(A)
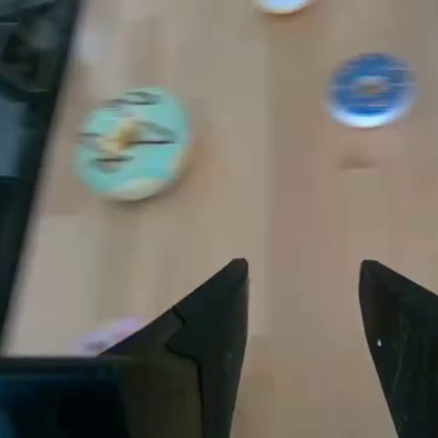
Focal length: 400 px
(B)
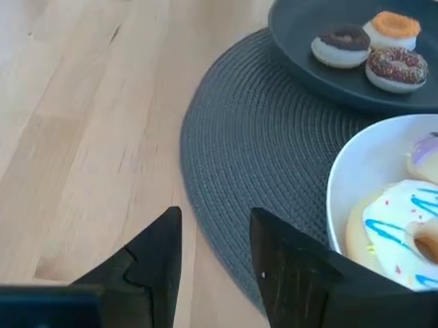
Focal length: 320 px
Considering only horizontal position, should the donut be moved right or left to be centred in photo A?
Right.
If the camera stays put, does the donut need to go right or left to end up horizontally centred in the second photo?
Left.
